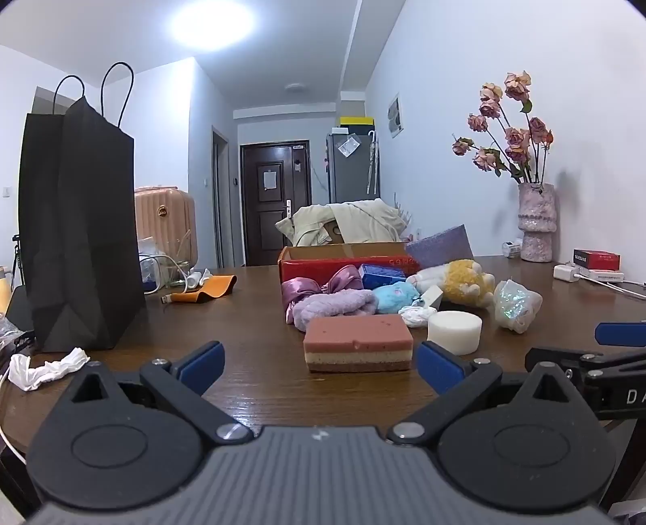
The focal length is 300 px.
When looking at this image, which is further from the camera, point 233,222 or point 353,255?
point 233,222

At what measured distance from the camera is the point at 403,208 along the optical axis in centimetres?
243.3

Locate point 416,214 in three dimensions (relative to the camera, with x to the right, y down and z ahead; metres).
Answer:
(0.698, -0.405, 2.126)

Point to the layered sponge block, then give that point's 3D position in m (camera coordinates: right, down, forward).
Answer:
(357, 343), at (0.032, 0.065, 0.261)

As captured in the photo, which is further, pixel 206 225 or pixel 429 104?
pixel 206 225

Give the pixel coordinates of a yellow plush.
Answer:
(464, 282)

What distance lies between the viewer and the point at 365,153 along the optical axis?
312.6cm

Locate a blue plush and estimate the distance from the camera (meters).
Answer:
[393, 297], 0.386 meters

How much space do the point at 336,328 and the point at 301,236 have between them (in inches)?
43.07

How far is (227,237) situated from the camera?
13.781 ft

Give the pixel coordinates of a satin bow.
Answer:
[318,284]

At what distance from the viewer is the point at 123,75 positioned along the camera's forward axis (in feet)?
7.68

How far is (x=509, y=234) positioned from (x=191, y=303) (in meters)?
1.12

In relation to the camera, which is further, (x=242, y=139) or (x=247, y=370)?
(x=242, y=139)

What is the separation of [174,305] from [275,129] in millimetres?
4817

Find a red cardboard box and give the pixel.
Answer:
(342, 261)

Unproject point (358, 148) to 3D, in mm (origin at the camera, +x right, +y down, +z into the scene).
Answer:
(401, -1326, 3117)

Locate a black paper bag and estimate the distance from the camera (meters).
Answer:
[81,225], 0.271 meters

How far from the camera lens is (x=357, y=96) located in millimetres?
3522

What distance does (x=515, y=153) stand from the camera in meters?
0.67

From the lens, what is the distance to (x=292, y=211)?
493.4 cm

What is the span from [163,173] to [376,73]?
8.200 ft

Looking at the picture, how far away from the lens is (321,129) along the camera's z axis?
4656mm
